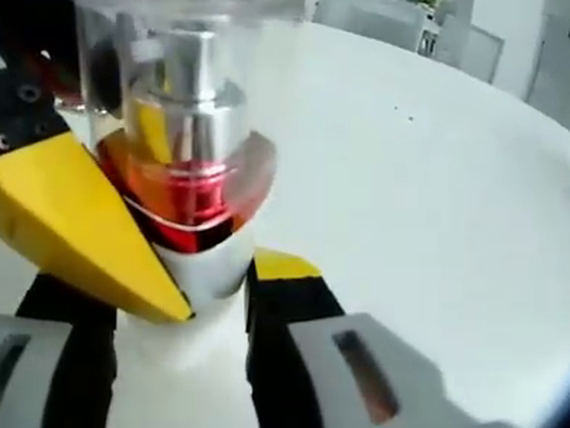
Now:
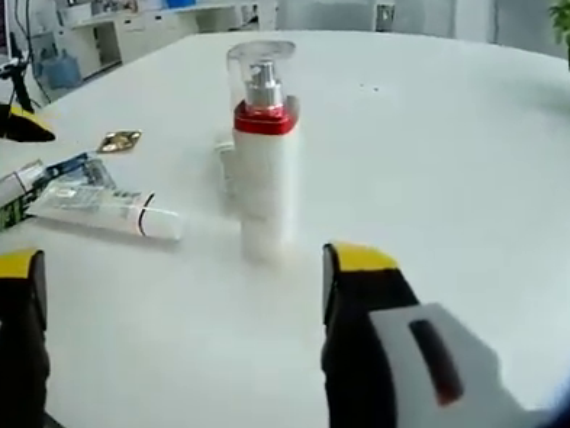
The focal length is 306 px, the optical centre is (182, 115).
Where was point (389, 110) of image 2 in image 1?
[421, 151]
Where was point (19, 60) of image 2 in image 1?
out of view
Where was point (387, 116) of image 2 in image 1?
[418, 159]
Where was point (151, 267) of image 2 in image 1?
hidden
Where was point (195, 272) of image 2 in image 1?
hidden
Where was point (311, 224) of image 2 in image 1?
hidden
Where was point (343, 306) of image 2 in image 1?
on the gripper
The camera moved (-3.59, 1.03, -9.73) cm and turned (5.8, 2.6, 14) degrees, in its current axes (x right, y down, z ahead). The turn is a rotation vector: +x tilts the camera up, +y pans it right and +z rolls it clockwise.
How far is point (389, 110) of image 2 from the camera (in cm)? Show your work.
Match in image 1: (421, 151)
Lens distortion: too large to triangulate
Depth by eye ≈ 39.5 cm
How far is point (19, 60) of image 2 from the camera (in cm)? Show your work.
Match in image 1: out of view, so can't triangulate
Depth by eye ≈ 65.2 cm
